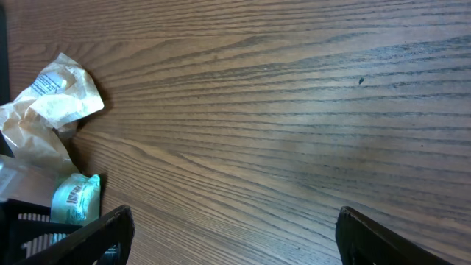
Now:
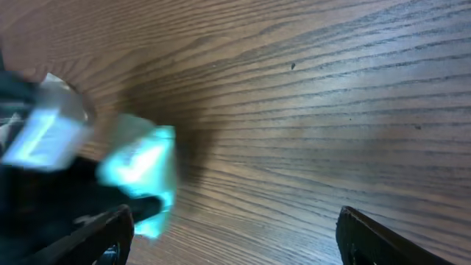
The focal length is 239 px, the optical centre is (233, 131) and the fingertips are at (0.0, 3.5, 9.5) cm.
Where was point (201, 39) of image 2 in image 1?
[253, 38]
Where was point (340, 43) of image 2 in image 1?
[422, 62]
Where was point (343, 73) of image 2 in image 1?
[420, 96]
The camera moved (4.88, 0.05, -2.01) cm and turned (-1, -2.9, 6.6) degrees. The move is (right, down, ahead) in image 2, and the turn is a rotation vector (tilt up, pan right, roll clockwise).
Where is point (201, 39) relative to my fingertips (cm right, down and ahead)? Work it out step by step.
Same point in image 1: (253, 38)
Lens distortion: small
Corrected for the turn = (253, 38) rotated by (1, 2.9, -6.6) degrees = (254, 30)
Shift in x = 254 - 201 = 53 px
Pixels from centre = 254 - 233 = 21 px
Depth = (focal length * move right - pixels from centre * move ahead) / shift = (239 * 4.88 - 21 * (-2.01)) / 53 = (1166.32 - (-42.21)) / 53 = 1208.53 / 53 = 22.8 cm
Right of the camera = (x - centre x) * depth / focal length = (201 - 233) * 22.8 / 239 = -3.1 cm
Down from the camera = (y - centre y) * depth / focal length = (39 - 131) * 22.8 / 239 = -8.8 cm
From the fingertips = (right, down, depth) - fingertips = (-3.1, -8.8, 22.8) - (0.0, 3.5, 9.5) = (-3.1, -12.3, 13.3) cm
Between the fingers? no
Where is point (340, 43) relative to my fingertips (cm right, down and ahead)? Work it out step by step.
Same point in image 1: (422, 62)
Lens distortion: small
Corrected for the turn = (422, 62) rotated by (1, 2.9, -6.6) degrees = (434, 31)
Shift in x = 434 - 340 = 94 px
Pixels from centre = 434 - 233 = 201 px
Depth = (focal length * move right - pixels from centre * move ahead) / shift = (239 * 4.88 - 201 * (-2.01)) / 94 = (1166.32 - (-404.01)) / 94 = 1570.33 / 94 = 16.7 cm
Right of the camera = (x - centre x) * depth / focal length = (340 - 233) * 16.7 / 239 = 7.5 cm
Down from the camera = (y - centre y) * depth / focal length = (43 - 131) * 16.7 / 239 = -6.1 cm
From the fingertips = (right, down, depth) - fingertips = (7.5, -6.1, 16.7) - (0.0, 3.5, 9.5) = (7.5, -9.6, 7.2) cm
Between the fingers? no
